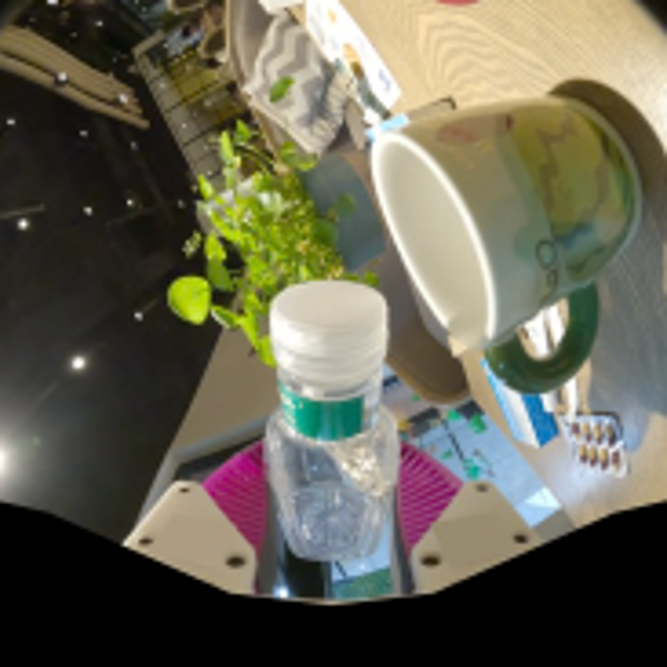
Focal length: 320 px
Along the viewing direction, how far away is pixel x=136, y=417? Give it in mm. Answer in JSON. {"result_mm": 2616}
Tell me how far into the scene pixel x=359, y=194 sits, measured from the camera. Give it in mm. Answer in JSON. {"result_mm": 299}
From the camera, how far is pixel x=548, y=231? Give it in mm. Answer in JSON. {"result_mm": 71}
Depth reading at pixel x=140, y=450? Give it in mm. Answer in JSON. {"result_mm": 2469}
